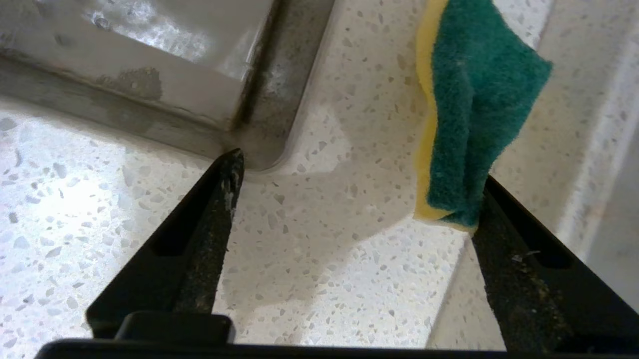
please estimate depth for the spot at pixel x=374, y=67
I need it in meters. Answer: Looks like 0.141 meters.
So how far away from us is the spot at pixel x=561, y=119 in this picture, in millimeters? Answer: About 146 millimeters from the camera.
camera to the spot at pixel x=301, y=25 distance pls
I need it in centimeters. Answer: 13.7 centimeters.
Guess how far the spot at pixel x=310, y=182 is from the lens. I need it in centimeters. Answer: It's about 14.0 centimeters away.
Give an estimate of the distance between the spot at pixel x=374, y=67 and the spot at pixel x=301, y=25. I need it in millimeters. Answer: approx 36 millimeters
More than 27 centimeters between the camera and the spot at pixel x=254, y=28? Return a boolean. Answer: false
